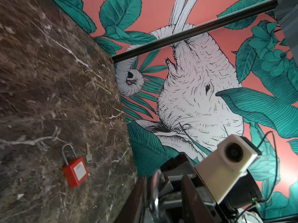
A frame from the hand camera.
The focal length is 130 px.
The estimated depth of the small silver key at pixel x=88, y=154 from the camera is 35.3cm.
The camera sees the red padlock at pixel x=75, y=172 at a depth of 27.7cm.
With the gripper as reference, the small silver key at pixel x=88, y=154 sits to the left.
